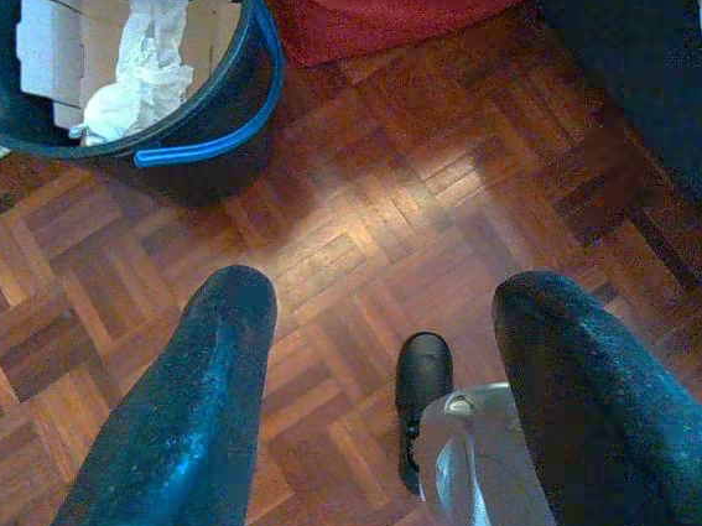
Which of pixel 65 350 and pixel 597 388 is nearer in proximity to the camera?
pixel 597 388

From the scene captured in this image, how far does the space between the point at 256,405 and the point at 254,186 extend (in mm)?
649

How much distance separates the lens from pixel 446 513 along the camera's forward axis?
0.32m

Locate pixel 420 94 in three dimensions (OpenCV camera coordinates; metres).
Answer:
(0.098, -0.240, 0.711)

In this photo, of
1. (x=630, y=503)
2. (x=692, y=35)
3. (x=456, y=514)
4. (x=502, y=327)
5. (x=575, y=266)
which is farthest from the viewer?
(x=575, y=266)

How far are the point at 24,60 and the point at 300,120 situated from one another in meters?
0.33

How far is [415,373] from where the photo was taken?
2.024 ft

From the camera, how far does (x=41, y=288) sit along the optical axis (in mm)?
704

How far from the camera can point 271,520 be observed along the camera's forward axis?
2.081ft

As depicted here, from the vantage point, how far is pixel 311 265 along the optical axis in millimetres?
681

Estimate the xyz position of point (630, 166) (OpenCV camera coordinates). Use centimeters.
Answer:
(38.3, -13.2, 68.0)

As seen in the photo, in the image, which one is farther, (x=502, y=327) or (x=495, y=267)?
(x=495, y=267)

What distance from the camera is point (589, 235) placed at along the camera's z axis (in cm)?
66.8

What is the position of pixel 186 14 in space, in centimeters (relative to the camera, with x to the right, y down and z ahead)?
(-19.6, -29.7, 59.0)

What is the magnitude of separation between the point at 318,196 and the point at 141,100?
251 millimetres

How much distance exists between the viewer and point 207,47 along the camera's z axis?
1.886 ft

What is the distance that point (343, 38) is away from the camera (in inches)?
26.43

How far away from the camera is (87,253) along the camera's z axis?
708 millimetres

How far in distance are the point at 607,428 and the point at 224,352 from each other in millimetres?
51

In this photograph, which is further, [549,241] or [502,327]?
[549,241]

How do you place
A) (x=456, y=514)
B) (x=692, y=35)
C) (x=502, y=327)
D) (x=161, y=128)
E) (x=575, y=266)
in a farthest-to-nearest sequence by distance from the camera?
1. (x=575, y=266)
2. (x=692, y=35)
3. (x=161, y=128)
4. (x=456, y=514)
5. (x=502, y=327)

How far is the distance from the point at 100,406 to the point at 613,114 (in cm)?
81.2

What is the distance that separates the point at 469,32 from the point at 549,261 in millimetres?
349
